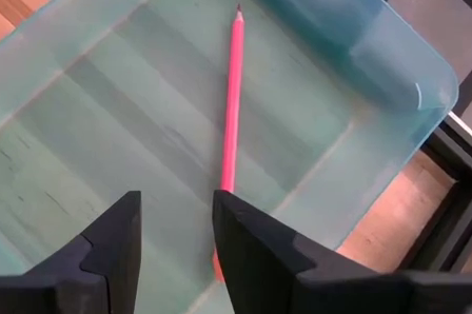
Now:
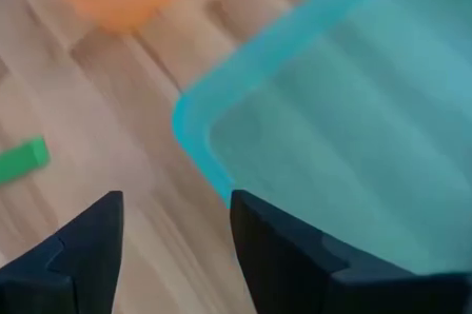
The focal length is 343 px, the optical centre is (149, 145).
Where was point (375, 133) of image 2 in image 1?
[112, 153]
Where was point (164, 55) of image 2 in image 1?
out of view
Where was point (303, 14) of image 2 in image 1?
[40, 47]
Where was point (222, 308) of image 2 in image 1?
out of view
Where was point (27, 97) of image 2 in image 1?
out of view
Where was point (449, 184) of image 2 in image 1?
[172, 189]
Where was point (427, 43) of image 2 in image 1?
[144, 71]
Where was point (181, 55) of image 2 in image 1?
out of view
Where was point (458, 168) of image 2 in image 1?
[177, 174]
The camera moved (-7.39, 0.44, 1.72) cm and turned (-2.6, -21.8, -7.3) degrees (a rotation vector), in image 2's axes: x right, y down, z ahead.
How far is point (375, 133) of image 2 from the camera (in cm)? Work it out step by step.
Same point in image 1: (112, 153)
Lens distortion: small
Without the rotation = (112, 153) rotated by (2.6, 21.8, 7.3) degrees = (245, 141)
Parallax in x = 245 − 375 = -130 px
Pixels from centre = 245 − 149 = 96 px
Depth = (focal length × move right − pixels from centre × move ahead) / parallax = (343 × (-7.39) − 96 × 1.72) / (-130) = (-2534.77 − 165.12) / (-130) = -2699.89 / (-130) = 20.8 cm
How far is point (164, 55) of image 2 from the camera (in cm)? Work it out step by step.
Same point in image 1: out of view, so can't triangulate
Depth ≈ 23.8 cm
